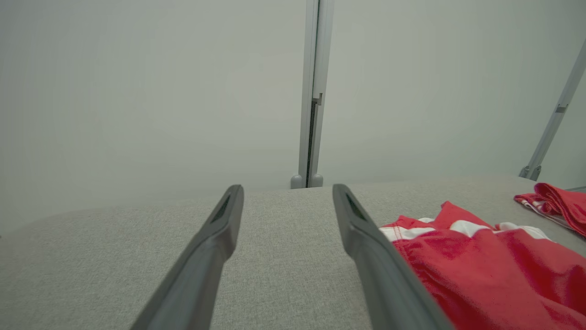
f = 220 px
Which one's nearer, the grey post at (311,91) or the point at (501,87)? the grey post at (311,91)
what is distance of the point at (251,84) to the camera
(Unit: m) 0.620 m
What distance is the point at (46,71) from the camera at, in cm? 50.0 cm
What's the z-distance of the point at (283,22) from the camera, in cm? 57.3 cm
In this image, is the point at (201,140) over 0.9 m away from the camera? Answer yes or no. no
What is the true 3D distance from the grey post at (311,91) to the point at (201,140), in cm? 35.2 cm
